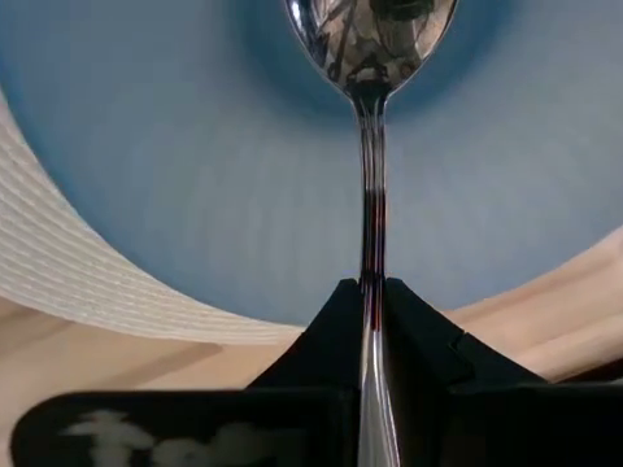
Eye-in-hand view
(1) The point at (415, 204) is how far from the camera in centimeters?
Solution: around 20.7 centimeters
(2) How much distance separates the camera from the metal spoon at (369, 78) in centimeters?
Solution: around 9.2 centimeters
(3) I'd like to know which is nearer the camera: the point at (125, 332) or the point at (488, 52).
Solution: the point at (488, 52)
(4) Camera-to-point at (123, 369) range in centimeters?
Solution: around 26.0 centimeters
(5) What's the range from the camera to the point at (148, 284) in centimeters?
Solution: around 21.0 centimeters
